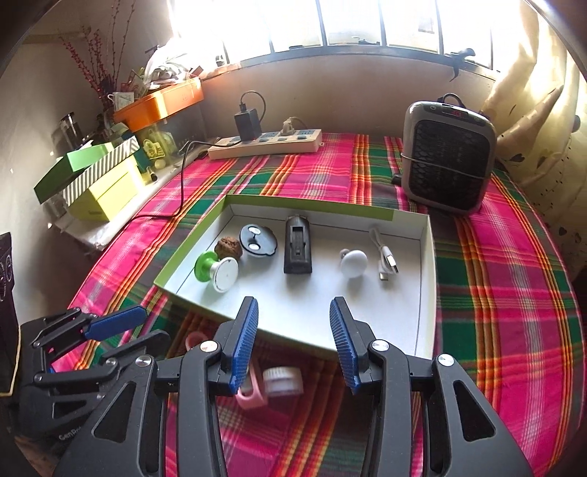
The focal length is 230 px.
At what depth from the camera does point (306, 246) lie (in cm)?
21.3

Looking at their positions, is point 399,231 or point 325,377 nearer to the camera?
point 325,377

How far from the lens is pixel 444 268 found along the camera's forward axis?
19.0cm

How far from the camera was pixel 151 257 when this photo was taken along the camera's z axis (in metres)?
0.27

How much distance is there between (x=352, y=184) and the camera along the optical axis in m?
0.31

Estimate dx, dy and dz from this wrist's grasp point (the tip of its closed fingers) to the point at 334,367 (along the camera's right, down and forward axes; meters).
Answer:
(0.031, 0.055, 0.021)

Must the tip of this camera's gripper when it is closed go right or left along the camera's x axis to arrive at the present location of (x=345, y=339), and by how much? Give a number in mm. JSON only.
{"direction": "right", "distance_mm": 21}

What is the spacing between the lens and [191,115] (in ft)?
1.73

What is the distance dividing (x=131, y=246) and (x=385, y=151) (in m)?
0.48

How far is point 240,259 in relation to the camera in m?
0.24

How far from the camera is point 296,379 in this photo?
130 millimetres

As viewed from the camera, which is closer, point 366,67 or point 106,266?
point 106,266

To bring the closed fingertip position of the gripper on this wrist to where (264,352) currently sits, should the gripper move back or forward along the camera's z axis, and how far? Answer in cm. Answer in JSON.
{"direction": "forward", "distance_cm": 3.8}

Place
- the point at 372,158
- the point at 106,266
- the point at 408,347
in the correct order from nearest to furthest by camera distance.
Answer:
the point at 408,347 < the point at 106,266 < the point at 372,158

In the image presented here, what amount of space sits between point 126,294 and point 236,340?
0.25 m

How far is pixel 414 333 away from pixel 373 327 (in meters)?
0.04

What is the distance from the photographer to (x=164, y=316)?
0.20 metres

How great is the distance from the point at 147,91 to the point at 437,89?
67.8cm

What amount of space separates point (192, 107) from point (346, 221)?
0.58m

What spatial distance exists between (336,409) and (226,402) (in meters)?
0.08

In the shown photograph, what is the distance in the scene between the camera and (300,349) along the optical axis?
0.482 feet

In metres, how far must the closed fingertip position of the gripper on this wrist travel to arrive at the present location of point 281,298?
0.07

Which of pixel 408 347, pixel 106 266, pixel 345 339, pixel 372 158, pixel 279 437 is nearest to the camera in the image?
pixel 345 339

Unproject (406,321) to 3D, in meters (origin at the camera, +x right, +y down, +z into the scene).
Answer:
(0.094, 0.062, 0.162)

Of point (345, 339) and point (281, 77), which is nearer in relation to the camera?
point (345, 339)

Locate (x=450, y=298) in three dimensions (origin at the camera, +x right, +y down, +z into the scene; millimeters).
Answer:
(146, 48, 167)

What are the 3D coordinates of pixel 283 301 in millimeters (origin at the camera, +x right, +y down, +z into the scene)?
(-8, 49, 198)
